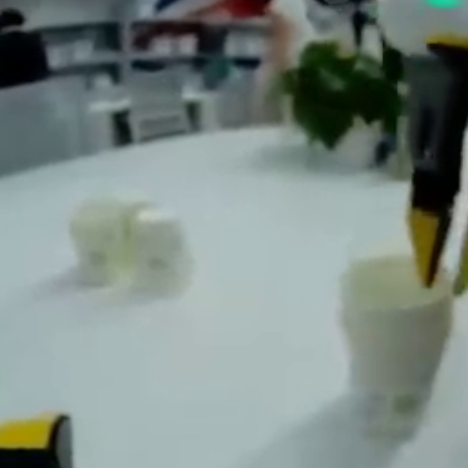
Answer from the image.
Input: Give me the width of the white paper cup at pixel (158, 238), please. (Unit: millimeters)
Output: It's about 57 millimeters across.
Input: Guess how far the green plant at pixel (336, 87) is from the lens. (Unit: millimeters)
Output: Somewhere near 736 millimeters.
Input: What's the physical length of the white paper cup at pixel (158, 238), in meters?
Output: It comes to about 0.088 meters.
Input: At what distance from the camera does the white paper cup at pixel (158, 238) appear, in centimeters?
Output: Somewhere near 38.2 centimeters.
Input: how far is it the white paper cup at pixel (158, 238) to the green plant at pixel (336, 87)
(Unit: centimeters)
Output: Looks like 53.7 centimeters.
